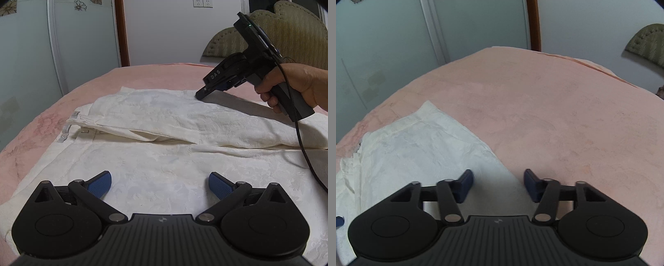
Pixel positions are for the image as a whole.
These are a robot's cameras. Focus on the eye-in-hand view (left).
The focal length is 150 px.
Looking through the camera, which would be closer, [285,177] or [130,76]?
[285,177]

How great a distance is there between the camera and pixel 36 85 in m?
0.53

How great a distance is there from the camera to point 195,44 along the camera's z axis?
1193 mm

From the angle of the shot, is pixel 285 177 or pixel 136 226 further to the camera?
pixel 285 177

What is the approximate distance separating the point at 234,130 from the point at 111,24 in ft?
4.97

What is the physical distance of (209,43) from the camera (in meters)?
1.12

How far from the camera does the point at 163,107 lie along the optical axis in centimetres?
20.1

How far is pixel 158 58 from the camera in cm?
135.6

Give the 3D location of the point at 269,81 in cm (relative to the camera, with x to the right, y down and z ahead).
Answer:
(16.8, -8.8, 18.1)

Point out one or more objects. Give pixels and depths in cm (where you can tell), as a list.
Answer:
- black cable [302,148]
- padded headboard [287,36]
- pink bedspread [143,77]: 46.1 cm

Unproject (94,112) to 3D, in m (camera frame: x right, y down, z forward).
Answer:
(-0.101, -0.038, 0.213)

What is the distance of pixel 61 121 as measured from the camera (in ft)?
0.85

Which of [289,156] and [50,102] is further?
[50,102]

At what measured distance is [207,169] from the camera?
0.15m

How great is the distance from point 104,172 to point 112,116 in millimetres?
100

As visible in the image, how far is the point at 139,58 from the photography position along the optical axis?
1387 millimetres

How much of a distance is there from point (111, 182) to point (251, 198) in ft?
0.41

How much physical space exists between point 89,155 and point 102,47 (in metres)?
1.24
